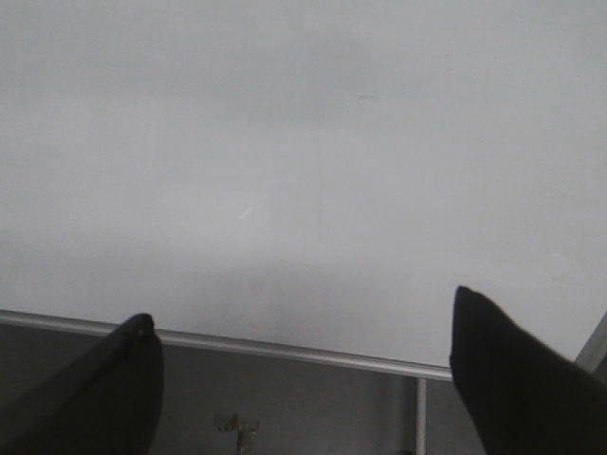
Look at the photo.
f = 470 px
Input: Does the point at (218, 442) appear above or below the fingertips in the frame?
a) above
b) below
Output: b
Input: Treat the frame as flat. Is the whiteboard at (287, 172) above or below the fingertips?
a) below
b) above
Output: b
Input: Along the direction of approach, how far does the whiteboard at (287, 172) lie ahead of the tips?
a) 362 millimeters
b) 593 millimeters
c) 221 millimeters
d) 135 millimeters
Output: c
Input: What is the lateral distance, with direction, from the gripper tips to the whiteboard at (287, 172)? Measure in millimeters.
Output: 14 millimeters to the left
